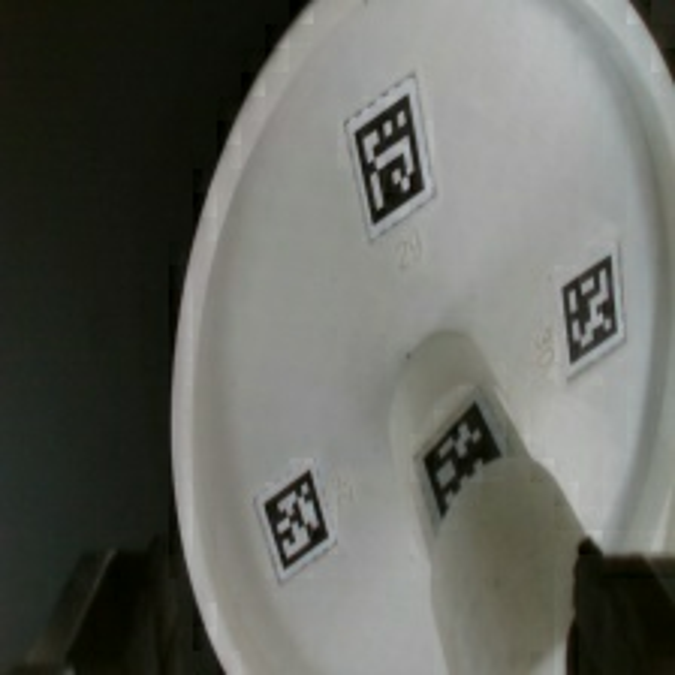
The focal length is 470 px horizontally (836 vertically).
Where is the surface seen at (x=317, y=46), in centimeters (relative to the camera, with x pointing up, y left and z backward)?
(5.3, 0.8, -15.7)

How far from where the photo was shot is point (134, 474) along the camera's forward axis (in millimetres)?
181

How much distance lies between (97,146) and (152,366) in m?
0.046

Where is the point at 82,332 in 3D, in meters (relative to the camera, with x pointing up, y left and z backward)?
(0.000, 0.091, -0.168)

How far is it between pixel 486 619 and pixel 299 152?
0.336 ft

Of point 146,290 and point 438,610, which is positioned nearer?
point 438,610

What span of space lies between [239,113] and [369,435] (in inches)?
3.33

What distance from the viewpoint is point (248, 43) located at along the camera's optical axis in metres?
0.154

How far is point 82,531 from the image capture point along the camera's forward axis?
0.184 metres

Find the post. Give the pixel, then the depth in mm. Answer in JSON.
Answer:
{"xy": [498, 528], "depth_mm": 114}

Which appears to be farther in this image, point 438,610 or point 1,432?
point 1,432

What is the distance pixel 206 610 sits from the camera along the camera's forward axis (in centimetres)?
17.7

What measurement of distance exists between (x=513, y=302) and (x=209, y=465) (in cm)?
12.0

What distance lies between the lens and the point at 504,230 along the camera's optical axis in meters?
0.178

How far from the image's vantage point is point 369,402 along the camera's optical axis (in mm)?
187

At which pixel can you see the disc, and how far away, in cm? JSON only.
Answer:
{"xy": [302, 302], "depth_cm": 17.5}

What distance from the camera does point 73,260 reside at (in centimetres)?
16.3

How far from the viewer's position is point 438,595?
0.420 feet

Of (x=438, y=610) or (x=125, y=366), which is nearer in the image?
(x=438, y=610)
